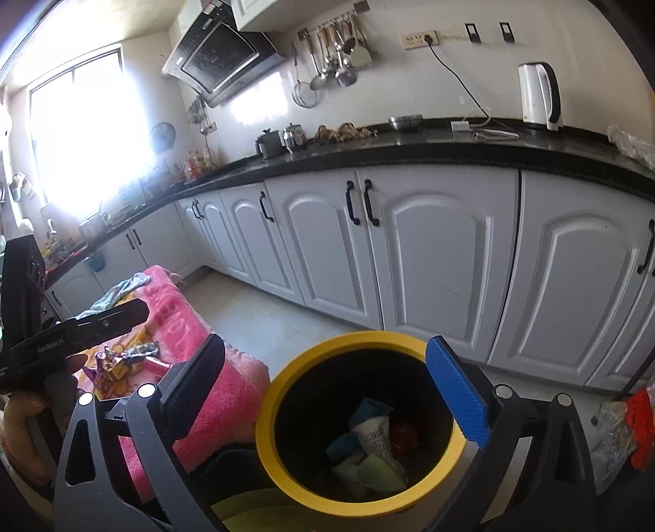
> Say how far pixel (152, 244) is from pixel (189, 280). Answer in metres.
0.44
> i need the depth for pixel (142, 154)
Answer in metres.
1.70
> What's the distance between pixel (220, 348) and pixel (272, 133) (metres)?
1.50
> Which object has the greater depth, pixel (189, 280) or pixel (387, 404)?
pixel (189, 280)
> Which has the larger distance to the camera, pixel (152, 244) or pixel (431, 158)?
pixel (152, 244)
